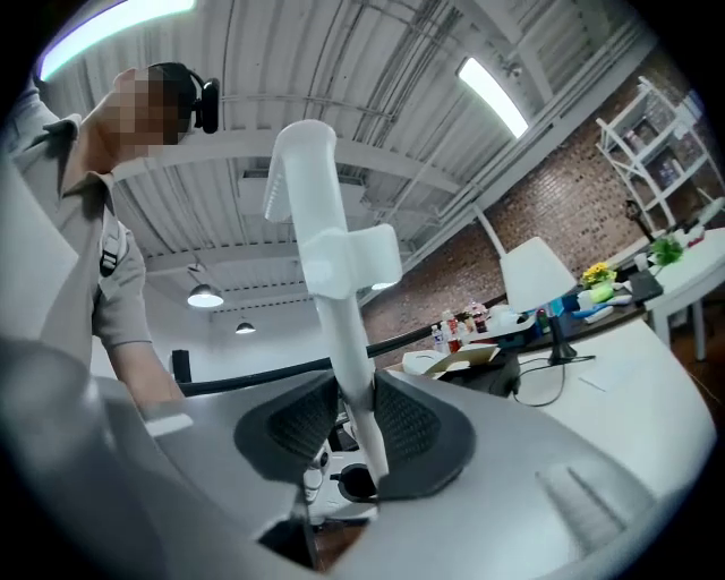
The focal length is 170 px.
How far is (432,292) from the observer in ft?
12.412

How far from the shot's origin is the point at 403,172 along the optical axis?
1886 mm

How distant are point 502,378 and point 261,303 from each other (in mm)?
6336

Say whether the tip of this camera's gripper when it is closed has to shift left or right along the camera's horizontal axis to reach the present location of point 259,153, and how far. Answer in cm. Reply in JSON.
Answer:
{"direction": "left", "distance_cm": 86.9}

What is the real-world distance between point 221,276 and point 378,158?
3913 mm

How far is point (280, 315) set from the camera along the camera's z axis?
5.814m

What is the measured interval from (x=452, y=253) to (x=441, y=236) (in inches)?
16.78

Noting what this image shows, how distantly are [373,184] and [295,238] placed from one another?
65.14 inches

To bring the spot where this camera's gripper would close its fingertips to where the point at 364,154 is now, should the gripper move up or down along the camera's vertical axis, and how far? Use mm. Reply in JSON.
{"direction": "up", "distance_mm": 1490}

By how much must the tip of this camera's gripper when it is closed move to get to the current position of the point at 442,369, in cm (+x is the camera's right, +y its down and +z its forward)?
(24.7, 18.5, 31.6)

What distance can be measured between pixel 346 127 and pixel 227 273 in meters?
3.615

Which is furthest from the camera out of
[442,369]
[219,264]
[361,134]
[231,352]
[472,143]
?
[231,352]

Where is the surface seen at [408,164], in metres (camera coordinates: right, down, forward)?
(0.655, -1.532, 1.867)

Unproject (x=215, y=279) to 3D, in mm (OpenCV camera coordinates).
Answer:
(-3270, -137, 3314)

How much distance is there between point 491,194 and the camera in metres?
2.253

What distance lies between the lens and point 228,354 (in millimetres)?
4616

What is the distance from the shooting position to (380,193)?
2486mm

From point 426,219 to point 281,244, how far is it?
2739mm

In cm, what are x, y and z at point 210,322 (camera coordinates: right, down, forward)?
(-491.4, 124.6, 463.6)

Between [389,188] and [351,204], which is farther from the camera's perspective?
[389,188]

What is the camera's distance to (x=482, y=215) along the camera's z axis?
7.912 ft

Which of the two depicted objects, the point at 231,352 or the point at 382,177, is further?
the point at 231,352

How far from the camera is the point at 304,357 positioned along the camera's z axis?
559.1cm

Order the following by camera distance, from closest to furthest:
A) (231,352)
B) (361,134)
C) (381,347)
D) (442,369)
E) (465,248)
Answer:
(442,369)
(381,347)
(361,134)
(465,248)
(231,352)

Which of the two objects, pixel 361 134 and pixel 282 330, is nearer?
pixel 361 134

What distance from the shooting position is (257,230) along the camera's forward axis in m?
2.494

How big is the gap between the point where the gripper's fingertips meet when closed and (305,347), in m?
6.302
